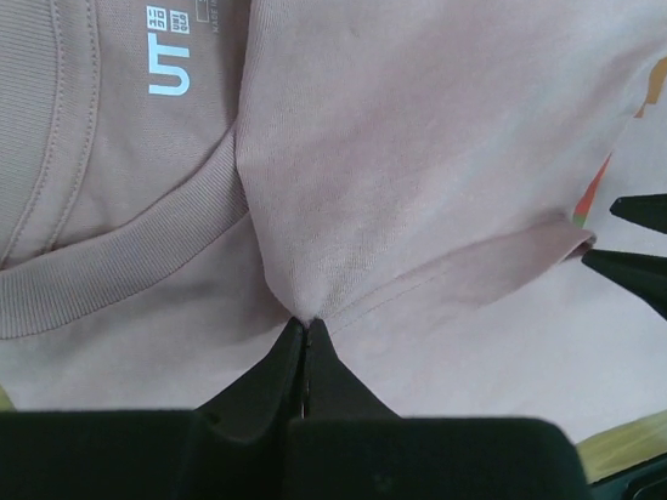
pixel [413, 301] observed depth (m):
0.196
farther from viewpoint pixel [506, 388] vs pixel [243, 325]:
pixel [506, 388]
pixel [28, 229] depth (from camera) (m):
0.133
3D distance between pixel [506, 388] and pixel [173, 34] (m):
0.244
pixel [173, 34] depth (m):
0.125
